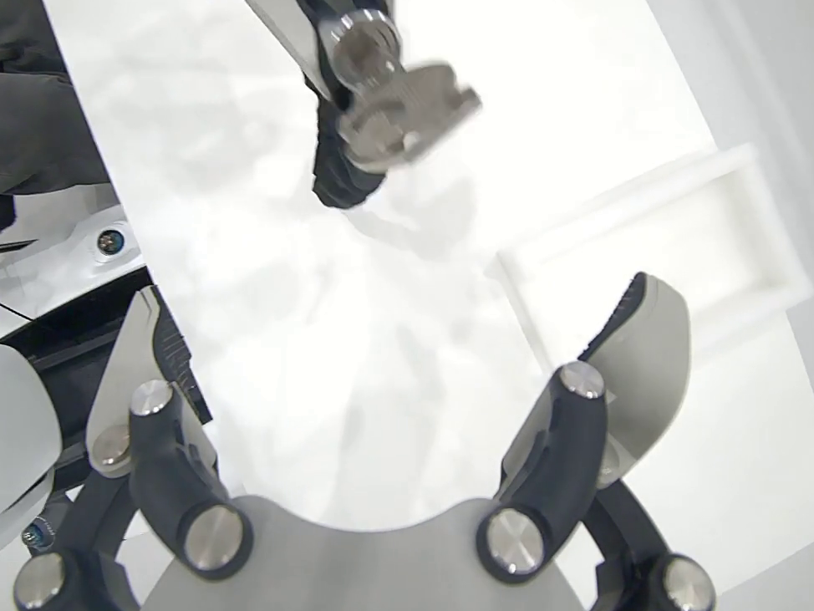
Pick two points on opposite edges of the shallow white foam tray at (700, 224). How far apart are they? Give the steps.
Real span ≈ 26.8 cm
Edge pixels: (526, 333), (780, 220)
Apparent span = √((780 − 526)² + (333 − 220)²) = 278 px
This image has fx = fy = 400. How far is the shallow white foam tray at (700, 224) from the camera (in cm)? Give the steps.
Depth = focal length × real span / apparent span = 400 × 26.8 / 278 = 38.6 cm
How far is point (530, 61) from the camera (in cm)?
41.1
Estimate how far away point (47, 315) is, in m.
0.701
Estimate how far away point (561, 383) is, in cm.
7.9
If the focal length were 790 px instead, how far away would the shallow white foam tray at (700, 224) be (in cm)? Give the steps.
Depth = focal length × real span / apparent span = 790 × 26.8 / 278 = 76.2 cm
